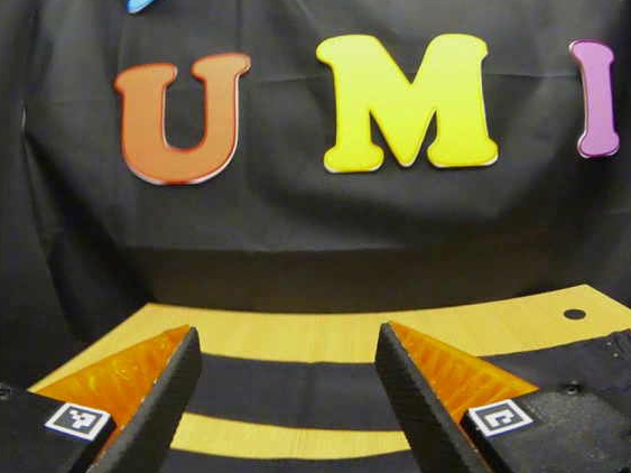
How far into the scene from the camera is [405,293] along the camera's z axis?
2.434 feet

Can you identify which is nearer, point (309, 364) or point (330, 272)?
point (309, 364)

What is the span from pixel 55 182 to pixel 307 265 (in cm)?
64.0

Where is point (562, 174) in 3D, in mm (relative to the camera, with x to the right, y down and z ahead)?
(523, -126, 619)

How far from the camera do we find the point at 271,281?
744 mm

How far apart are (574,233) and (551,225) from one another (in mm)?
80

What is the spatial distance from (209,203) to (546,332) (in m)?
0.743

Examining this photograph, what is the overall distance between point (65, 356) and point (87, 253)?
1.163 ft

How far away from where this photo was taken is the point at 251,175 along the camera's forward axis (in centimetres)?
68.7

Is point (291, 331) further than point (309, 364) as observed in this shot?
Yes

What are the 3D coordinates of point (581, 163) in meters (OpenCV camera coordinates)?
(0.581, -0.152, 0.609)

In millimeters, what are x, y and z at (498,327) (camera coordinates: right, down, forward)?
(365, 220, 639)

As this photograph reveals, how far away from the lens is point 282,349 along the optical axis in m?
0.652

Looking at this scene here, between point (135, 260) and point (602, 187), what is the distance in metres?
1.092

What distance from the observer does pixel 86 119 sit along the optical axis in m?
0.661

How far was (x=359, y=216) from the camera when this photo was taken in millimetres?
682

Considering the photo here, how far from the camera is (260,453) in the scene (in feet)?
1.206

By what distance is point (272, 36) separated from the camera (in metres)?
0.630

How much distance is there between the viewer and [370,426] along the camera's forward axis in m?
0.425

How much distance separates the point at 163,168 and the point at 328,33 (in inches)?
18.44
